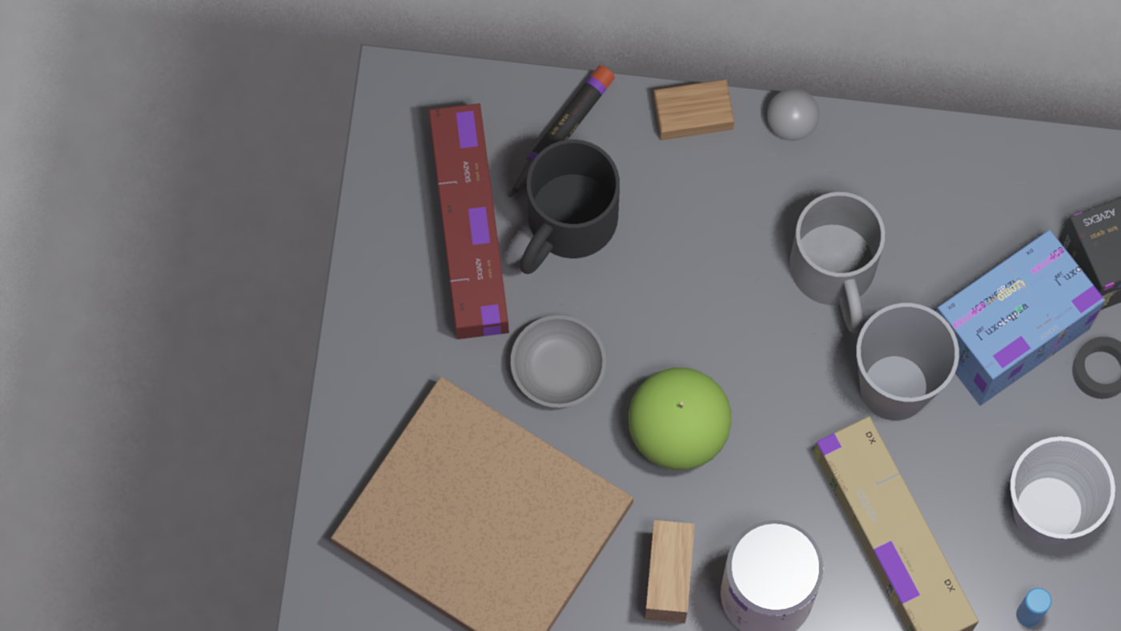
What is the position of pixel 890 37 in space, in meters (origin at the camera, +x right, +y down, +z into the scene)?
(0.346, -0.291, 3.511)

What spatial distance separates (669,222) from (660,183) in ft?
0.111

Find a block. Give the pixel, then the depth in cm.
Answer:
[693,110], 274.8 cm

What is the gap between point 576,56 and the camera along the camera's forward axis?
350.6 centimetres

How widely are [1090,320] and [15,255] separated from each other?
1249 millimetres

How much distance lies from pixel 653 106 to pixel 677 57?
74.0 centimetres

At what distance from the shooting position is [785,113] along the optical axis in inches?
107.43

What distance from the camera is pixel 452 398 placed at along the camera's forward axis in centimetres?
268.1

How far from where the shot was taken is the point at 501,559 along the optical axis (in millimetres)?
2645

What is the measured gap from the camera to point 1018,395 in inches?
106.50

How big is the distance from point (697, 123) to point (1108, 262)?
353mm

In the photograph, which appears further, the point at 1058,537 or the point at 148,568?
the point at 148,568

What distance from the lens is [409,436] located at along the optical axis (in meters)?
2.673

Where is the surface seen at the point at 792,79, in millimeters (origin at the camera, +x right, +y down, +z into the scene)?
(242, -246, 3498)

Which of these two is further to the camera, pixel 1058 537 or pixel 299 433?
pixel 299 433

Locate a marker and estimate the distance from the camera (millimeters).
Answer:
[569,118], 2753 millimeters

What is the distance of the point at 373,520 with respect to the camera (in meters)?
2.654

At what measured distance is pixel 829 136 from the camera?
2766mm
